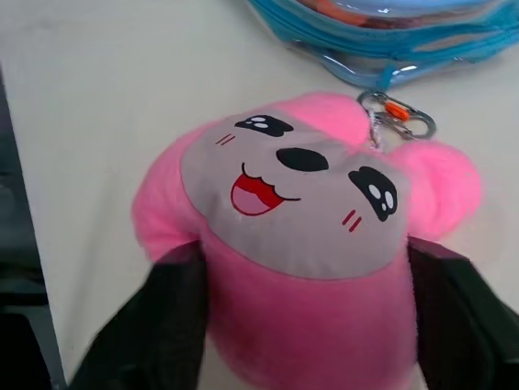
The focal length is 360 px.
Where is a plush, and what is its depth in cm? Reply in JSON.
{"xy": [300, 214], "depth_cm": 7.8}
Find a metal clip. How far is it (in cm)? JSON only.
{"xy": [397, 113], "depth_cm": 14.9}
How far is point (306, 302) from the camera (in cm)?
7.5
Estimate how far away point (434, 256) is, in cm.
7.7
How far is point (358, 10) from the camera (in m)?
0.145
